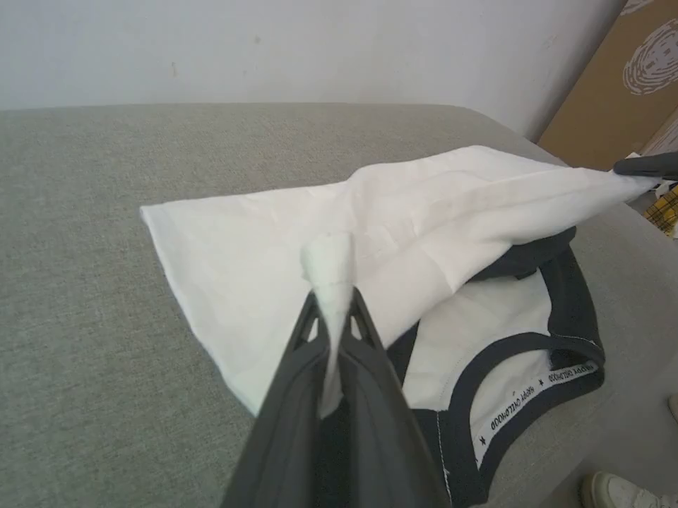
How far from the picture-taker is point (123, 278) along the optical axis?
0.674 ft

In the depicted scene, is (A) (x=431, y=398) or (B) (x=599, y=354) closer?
(A) (x=431, y=398)

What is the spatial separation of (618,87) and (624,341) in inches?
34.80

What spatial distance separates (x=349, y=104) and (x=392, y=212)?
11.83 inches

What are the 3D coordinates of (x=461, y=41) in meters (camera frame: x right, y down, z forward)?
(0.256, -0.446, 0.714)

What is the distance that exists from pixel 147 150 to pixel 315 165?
144 mm

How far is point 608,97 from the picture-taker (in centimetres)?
87.8

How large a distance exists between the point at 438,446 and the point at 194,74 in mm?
567

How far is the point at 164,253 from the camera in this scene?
21.5 cm

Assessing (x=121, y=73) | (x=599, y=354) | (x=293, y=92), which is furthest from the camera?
(x=293, y=92)

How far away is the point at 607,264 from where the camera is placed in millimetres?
357

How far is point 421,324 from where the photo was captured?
237 mm

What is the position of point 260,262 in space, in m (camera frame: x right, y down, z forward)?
(-0.046, 0.005, 0.209)

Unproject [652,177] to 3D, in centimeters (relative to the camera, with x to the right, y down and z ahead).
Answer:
(22.0, -5.4, 23.5)

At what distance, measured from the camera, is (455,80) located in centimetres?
78.4

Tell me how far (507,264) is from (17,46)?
592mm

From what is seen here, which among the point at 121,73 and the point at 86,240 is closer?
the point at 86,240

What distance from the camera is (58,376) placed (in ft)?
0.548

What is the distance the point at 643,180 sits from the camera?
24.0 centimetres

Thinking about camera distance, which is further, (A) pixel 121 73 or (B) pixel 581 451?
(A) pixel 121 73

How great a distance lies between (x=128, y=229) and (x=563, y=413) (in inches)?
12.56

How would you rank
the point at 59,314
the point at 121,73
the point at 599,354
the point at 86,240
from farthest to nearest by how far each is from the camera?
the point at 121,73
the point at 599,354
the point at 86,240
the point at 59,314

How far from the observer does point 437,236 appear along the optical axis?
0.778 feet
